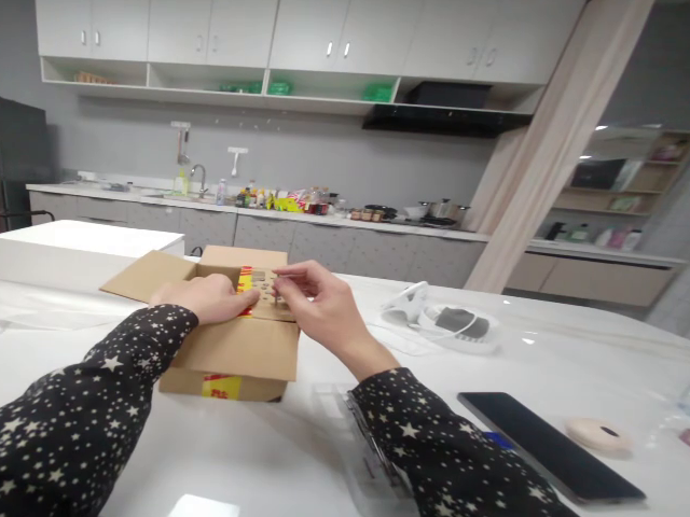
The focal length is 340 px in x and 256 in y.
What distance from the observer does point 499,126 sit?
2632 mm

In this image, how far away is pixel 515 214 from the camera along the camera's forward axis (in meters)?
2.45

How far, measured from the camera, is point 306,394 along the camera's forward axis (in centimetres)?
44.3

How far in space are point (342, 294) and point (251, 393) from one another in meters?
0.21

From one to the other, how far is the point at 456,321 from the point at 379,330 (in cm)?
14.0

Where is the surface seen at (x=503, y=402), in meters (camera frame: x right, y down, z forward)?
(0.206, 0.262, 0.547)

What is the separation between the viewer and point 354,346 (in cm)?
33.3

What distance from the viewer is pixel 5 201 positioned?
210.4 centimetres

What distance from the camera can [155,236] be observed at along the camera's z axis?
27.74 inches

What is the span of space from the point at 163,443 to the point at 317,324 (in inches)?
8.97

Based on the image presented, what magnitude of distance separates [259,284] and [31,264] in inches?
21.32

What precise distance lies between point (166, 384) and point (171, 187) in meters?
2.78

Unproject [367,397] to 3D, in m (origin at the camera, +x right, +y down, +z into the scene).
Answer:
(0.018, 0.166, 0.324)

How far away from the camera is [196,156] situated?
261.4 cm

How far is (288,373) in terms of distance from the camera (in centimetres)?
32.9

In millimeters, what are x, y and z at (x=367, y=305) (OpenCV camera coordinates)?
(48, 153, 882)

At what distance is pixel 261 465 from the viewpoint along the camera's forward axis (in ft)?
1.05
